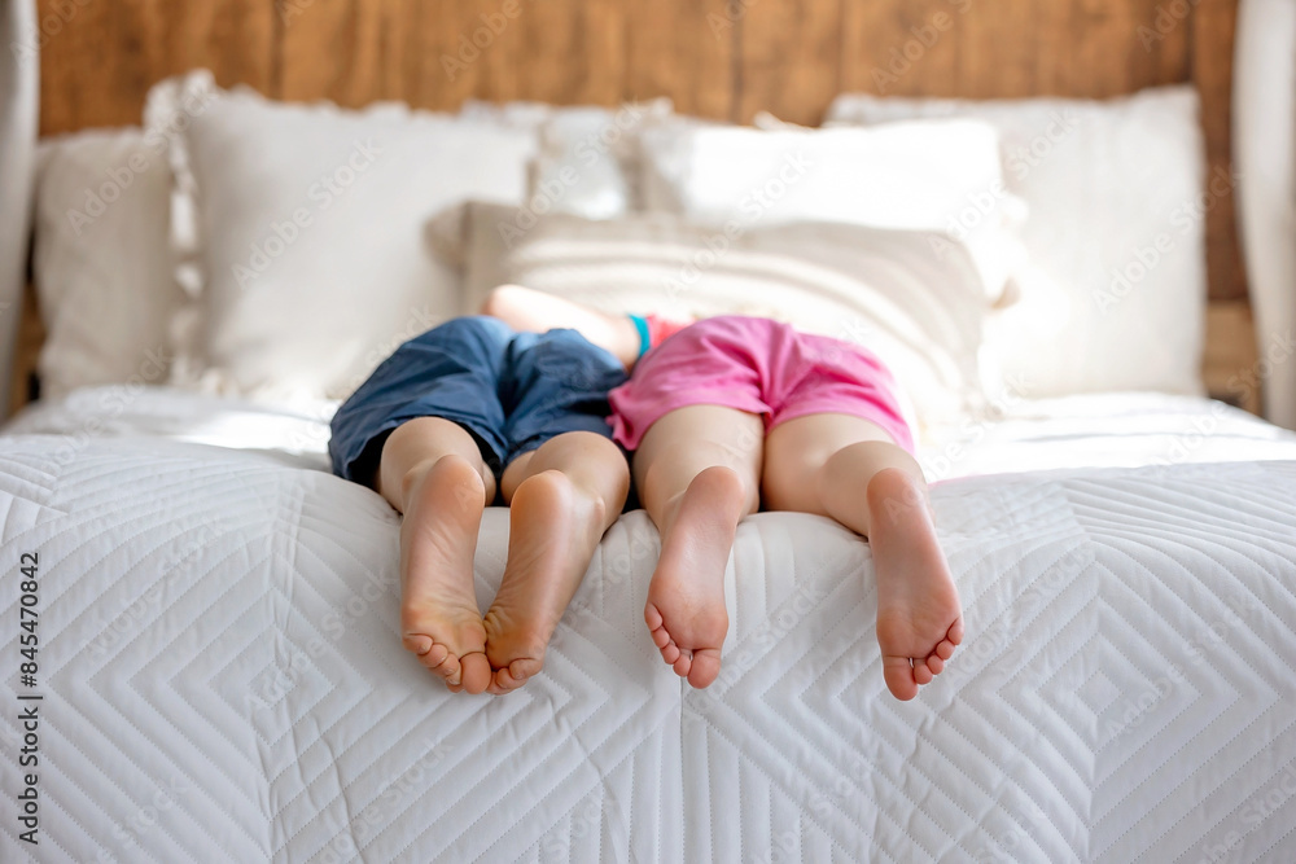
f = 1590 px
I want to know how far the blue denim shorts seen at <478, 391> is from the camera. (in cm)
141.3 centimetres
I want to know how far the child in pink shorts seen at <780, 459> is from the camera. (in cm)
133.0 centimetres
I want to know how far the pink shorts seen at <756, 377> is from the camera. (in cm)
141.5 centimetres
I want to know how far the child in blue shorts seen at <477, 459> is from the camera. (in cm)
132.3 centimetres
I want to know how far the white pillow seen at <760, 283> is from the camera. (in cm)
187.4 centimetres
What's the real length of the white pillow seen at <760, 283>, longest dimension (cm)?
61.5 centimetres
